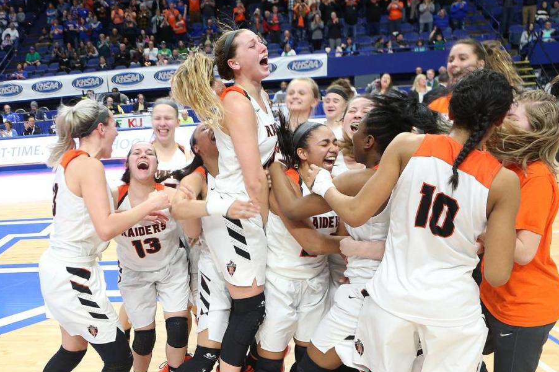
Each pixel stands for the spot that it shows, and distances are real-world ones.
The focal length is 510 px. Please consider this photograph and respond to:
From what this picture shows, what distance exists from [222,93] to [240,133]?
0.31 meters

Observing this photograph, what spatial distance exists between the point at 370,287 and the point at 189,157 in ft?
8.41

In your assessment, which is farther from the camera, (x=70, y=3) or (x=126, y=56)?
(x=70, y=3)

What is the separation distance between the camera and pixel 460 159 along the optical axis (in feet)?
6.54

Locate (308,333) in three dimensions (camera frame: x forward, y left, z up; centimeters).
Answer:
(300, -17, -86)

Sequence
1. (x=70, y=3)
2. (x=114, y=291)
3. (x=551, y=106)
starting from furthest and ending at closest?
1. (x=70, y=3)
2. (x=114, y=291)
3. (x=551, y=106)

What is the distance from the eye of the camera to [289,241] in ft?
9.67

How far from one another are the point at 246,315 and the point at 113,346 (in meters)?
0.77

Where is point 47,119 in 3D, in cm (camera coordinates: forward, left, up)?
(1562, 709, 204)

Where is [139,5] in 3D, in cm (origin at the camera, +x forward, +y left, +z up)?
(2092, 573, 737)

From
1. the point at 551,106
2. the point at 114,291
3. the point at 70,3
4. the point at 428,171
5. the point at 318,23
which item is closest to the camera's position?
the point at 428,171

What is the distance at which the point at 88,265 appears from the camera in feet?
9.70

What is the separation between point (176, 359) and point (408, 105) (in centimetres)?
223

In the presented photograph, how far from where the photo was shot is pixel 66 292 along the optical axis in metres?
2.83

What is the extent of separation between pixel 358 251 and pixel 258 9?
17093 millimetres

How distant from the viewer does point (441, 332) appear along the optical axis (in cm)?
211

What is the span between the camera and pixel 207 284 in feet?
10.4

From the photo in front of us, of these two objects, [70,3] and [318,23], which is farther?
[70,3]

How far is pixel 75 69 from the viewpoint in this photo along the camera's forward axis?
1900 centimetres

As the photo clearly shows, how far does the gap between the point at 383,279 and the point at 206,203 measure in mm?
1023

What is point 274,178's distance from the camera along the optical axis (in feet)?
9.15

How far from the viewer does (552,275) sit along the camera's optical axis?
7.97ft

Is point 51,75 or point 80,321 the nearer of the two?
point 80,321
